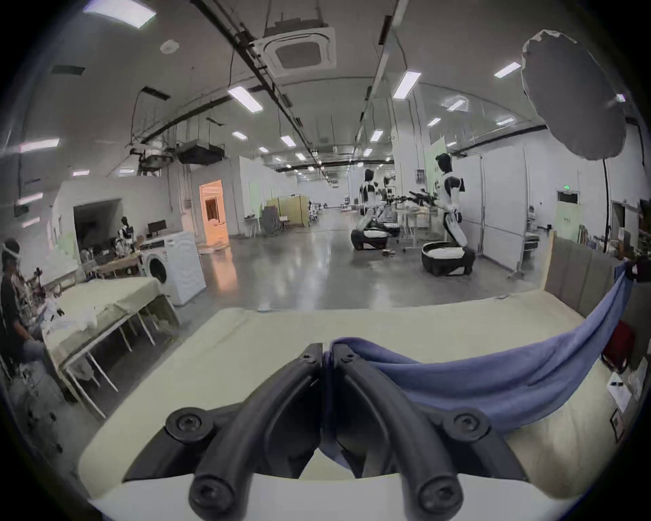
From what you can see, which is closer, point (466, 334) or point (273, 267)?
point (466, 334)

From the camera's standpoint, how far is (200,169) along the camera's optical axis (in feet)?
18.989

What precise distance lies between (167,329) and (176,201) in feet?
20.705

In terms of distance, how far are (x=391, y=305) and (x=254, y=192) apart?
6734mm

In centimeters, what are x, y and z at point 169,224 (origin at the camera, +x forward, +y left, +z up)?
(552.9, 581.6, 135.6)

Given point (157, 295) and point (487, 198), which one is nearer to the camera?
point (157, 295)

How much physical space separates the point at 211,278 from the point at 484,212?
471.2 cm

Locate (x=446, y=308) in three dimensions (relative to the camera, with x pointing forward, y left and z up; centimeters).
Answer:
(78.3, -57.3, -22.3)

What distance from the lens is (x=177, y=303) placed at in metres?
1.862

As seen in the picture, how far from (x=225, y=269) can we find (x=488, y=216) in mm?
4724

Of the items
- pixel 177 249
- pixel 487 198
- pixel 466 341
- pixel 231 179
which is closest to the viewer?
pixel 466 341

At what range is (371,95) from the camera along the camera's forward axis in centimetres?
428.3

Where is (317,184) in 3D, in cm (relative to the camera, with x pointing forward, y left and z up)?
(735.2, 33.6, 309.1)

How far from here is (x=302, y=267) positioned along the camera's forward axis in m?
3.132

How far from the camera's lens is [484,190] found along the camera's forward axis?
92.71 inches

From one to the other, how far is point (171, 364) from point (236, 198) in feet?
21.799

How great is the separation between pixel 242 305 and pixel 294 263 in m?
1.493

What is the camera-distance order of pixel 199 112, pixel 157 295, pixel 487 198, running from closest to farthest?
pixel 157 295
pixel 487 198
pixel 199 112

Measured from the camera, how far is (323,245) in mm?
4500

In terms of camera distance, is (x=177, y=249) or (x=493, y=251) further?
(x=493, y=251)

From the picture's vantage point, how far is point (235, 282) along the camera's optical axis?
2692 mm

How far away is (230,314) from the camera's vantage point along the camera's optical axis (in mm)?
876

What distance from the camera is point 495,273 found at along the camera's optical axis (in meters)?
1.978
